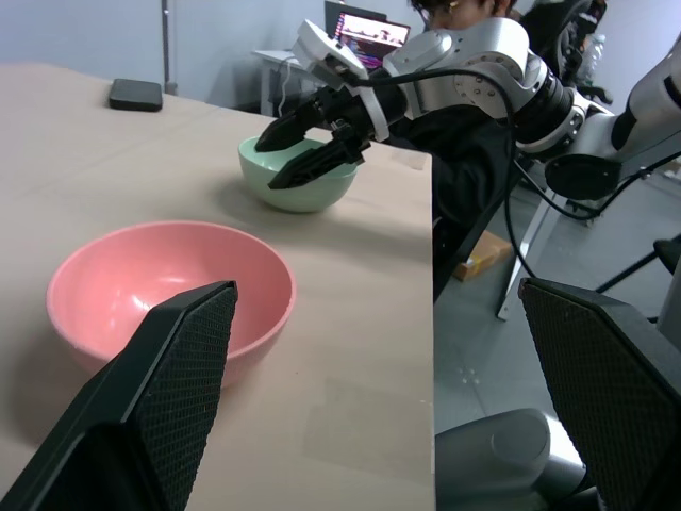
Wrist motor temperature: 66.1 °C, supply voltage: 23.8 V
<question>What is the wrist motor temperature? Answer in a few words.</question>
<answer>66.1 °C</answer>
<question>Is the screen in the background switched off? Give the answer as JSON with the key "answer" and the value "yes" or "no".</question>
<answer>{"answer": "no"}</answer>
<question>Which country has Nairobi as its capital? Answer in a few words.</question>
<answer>Kenya</answer>
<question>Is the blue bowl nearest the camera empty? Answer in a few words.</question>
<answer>That bowl is pink, and it looks empty.</answer>
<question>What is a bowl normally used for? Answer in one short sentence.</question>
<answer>A bowl is normally used to hold food or liquid.</answer>
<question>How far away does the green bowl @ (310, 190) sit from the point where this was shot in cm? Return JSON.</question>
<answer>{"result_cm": 41.9}</answer>
